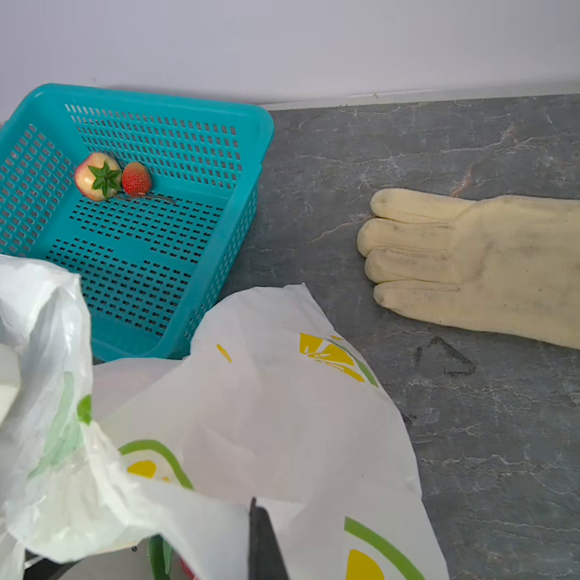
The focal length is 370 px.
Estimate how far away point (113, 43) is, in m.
0.501
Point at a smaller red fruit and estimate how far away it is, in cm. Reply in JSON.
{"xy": [136, 178], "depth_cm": 47.5}
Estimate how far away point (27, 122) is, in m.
0.473
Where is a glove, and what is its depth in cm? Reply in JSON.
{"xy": [522, 269], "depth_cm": 33.6}
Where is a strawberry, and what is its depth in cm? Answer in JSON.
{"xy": [100, 177], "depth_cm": 47.6}
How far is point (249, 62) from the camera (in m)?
0.480
